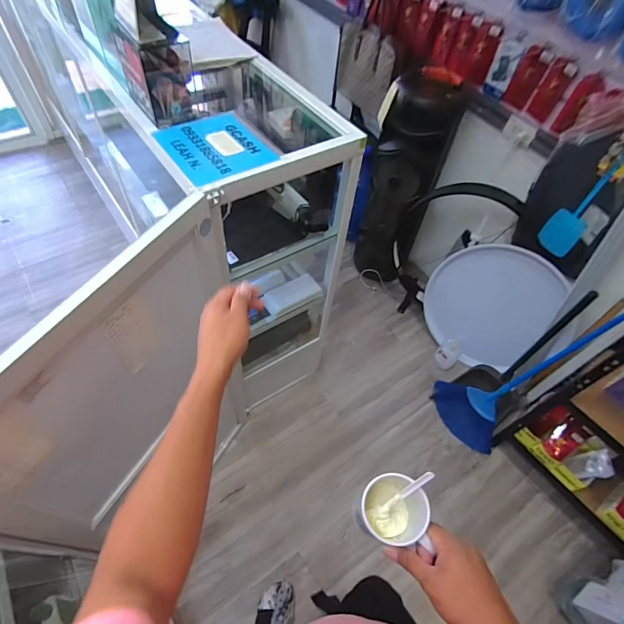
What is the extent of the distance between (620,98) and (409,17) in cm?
77.7

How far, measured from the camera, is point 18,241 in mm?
1986

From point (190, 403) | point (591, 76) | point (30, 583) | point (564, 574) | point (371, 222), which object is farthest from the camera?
point (371, 222)

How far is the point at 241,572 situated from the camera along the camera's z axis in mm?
1176

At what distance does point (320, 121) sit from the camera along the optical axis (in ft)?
2.995

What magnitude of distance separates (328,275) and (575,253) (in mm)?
830

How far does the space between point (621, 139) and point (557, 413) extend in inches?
33.19

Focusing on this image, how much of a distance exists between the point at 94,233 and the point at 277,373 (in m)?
1.434

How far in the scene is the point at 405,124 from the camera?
1.405 m

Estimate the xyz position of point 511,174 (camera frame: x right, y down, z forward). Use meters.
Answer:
(0.713, -0.478, 1.432)

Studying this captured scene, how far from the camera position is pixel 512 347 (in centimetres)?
156.1

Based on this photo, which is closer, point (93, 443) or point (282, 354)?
point (93, 443)

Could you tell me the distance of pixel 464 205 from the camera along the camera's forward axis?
1646 mm

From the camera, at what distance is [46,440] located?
563mm

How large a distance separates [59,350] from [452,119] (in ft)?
4.660

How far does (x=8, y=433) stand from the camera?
0.496 meters

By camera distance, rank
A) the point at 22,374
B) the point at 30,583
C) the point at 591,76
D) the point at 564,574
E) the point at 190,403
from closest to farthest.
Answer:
the point at 190,403 < the point at 22,374 < the point at 30,583 < the point at 591,76 < the point at 564,574

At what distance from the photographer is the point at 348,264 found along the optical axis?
207.8 centimetres

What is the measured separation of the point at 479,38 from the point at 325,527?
1.756 metres

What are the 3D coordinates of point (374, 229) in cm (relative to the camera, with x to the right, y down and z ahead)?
(28.6, -36.3, 178.3)

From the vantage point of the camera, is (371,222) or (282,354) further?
(371,222)

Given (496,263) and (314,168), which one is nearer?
(314,168)

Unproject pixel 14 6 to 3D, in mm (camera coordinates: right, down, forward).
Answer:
(-1476, -1484, 1979)
